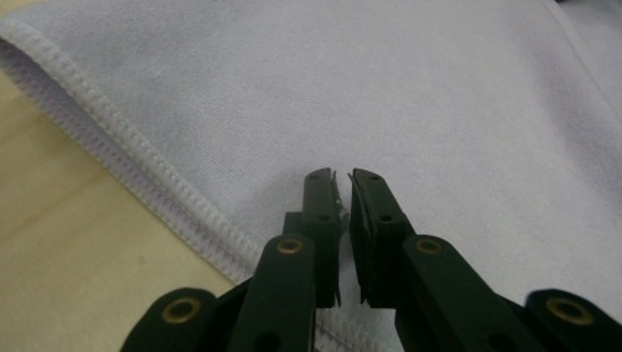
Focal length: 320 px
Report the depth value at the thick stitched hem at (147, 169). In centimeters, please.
10cm.
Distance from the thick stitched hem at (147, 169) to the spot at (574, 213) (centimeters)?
21cm.
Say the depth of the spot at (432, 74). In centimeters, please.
19cm.
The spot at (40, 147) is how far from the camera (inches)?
5in.
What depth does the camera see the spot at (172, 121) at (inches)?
5in.
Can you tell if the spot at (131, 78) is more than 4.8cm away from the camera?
Yes.
